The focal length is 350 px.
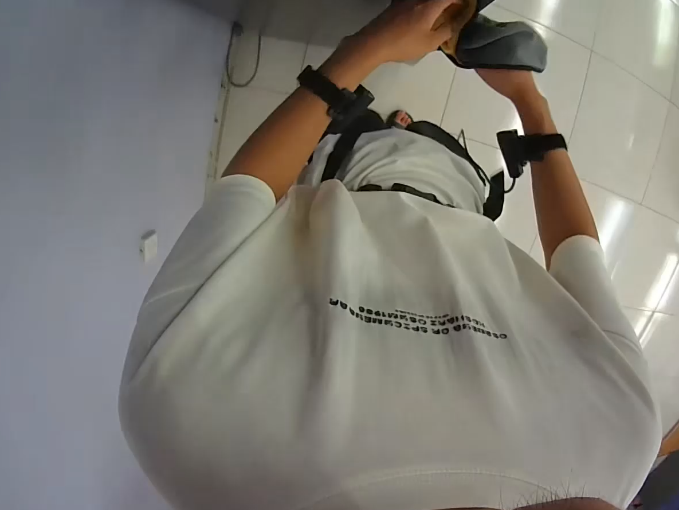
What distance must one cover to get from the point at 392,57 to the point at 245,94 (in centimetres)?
121.5

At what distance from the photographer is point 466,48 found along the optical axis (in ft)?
1.251

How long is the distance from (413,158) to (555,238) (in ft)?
0.712

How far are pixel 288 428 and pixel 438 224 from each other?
0.866ft

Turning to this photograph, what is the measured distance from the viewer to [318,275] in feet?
0.978

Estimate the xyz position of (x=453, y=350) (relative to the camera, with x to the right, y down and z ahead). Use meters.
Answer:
(0.077, 0.067, 0.229)

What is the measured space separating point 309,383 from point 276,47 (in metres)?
1.430

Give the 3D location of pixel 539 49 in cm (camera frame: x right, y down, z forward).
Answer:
(29.6, -30.6, 40.0)

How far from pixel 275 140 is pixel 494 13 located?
1553mm

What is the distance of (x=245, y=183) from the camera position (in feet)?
1.144

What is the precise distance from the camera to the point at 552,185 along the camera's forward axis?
15.20 inches

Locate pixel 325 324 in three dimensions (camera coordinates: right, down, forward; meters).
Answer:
(-0.010, 0.045, 0.229)

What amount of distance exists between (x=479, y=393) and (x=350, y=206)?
0.241 m

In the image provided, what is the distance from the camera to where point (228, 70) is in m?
1.291

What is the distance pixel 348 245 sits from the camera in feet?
1.014

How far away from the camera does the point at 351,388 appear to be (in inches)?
7.65

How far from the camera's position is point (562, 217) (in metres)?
0.377

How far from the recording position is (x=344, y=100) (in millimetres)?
364
